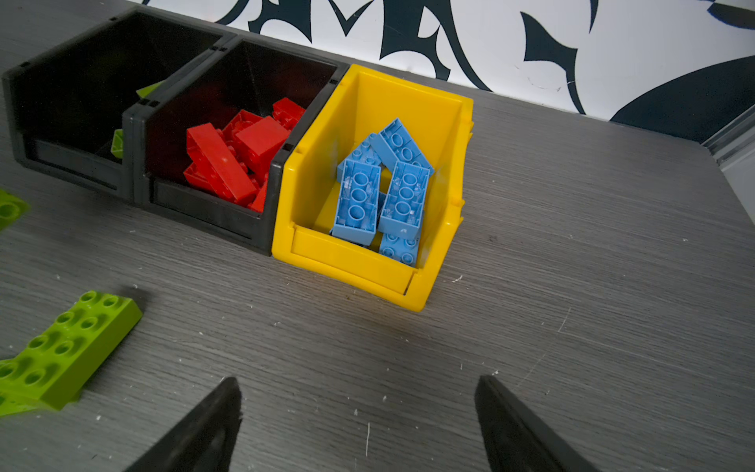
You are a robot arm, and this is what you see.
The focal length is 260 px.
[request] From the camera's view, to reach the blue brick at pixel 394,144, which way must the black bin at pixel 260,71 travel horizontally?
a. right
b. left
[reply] a.
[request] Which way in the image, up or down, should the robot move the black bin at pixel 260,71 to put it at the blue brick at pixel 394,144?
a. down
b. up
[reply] a.
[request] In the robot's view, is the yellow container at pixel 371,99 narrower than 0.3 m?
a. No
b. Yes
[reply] b.
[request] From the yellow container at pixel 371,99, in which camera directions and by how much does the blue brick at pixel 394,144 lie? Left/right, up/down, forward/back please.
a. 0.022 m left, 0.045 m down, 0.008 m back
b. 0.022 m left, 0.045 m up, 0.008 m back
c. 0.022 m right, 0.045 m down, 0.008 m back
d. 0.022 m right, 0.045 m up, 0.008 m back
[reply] c.
